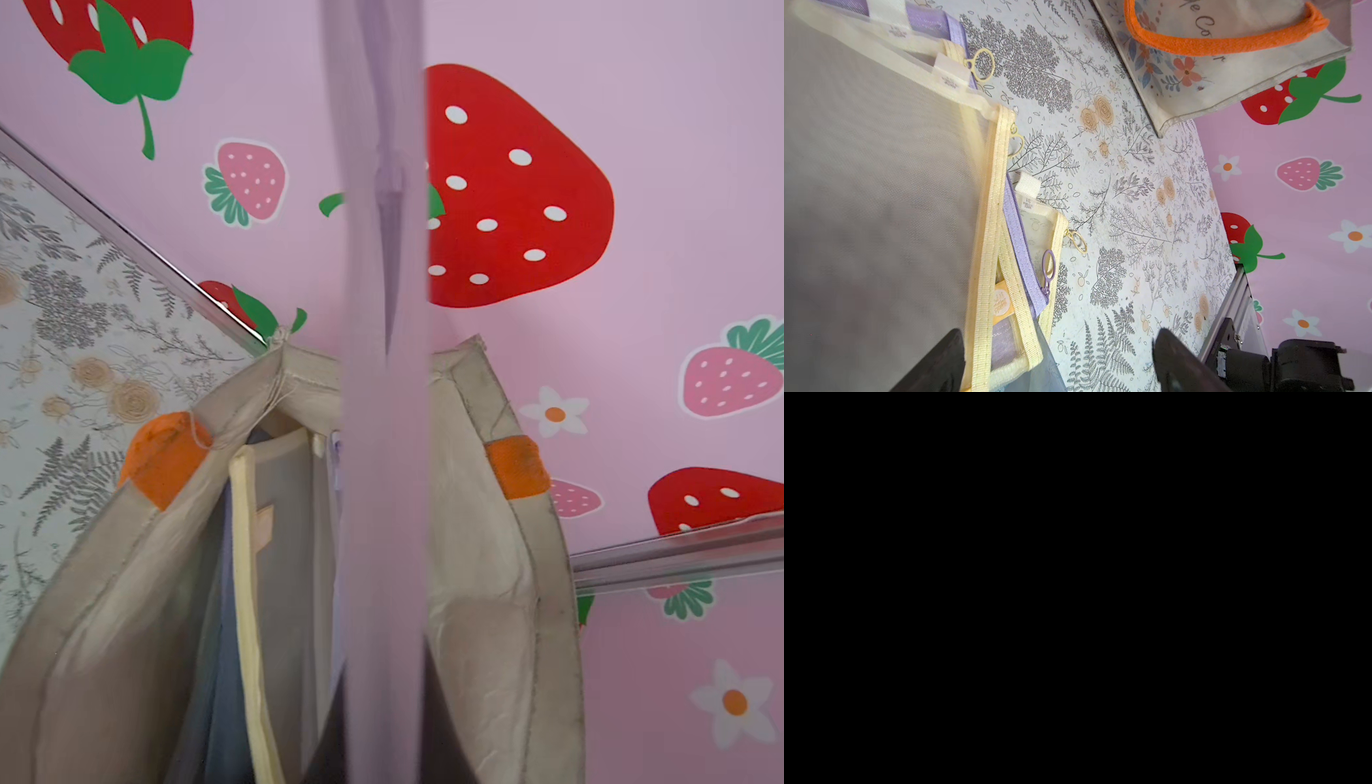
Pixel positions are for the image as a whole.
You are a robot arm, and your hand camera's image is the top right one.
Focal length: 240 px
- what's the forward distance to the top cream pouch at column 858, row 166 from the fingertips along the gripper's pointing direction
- approx. 2.7 in
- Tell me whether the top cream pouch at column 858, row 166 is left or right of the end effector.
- left
